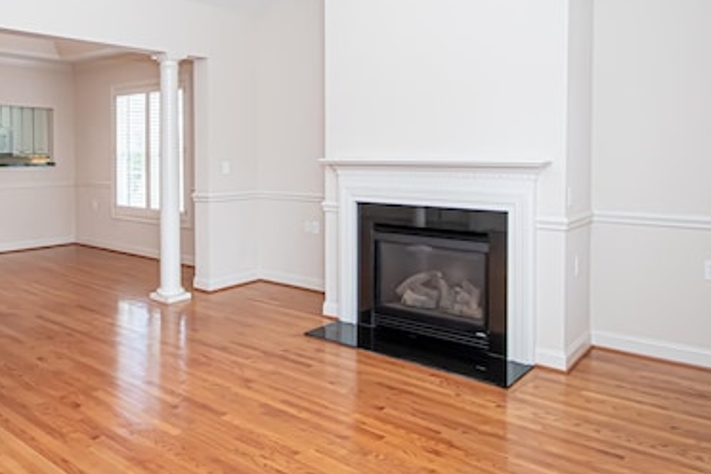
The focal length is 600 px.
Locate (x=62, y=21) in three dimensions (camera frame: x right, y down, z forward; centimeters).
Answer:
(-225, -165, 421)

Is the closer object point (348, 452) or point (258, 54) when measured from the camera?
point (348, 452)

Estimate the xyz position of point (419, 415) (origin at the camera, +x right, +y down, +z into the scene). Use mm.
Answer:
(315, 941, 3403)

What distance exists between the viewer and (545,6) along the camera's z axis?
3879 mm

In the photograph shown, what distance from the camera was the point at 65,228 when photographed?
8561 millimetres

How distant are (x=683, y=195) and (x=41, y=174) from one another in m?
7.76

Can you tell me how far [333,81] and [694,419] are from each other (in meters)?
3.15

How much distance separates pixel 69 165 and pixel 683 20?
7751 mm

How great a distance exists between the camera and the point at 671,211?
4.32m

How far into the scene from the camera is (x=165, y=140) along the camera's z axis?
536 cm

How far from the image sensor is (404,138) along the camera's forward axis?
4516mm

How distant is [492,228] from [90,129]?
6.41 meters

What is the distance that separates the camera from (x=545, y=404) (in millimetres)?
3642

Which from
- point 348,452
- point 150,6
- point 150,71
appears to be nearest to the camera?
point 348,452

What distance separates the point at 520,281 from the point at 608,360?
0.83 metres

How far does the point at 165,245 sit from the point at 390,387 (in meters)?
2.77

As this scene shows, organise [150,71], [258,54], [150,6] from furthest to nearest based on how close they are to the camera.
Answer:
[150,71], [258,54], [150,6]

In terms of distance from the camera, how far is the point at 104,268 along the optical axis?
6918 mm

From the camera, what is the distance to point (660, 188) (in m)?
4.33

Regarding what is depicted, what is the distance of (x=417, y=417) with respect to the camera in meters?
3.38

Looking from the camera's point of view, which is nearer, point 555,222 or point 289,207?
point 555,222

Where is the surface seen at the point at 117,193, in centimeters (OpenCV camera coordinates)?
(-334, -60, 801)
